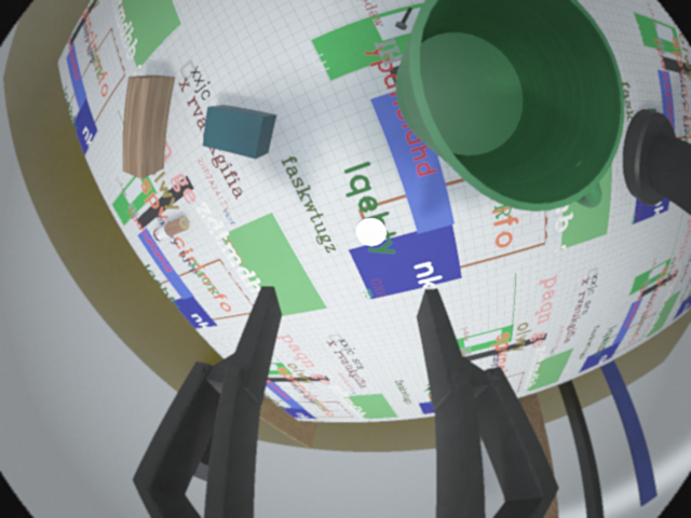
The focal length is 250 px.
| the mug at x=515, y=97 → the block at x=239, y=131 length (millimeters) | 181 |
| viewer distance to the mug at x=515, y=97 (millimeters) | 113 |
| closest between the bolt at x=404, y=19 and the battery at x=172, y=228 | bolt |
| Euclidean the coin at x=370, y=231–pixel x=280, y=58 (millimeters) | 142 |
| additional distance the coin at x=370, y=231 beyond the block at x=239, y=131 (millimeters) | 50 |
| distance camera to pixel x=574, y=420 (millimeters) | 1244 |
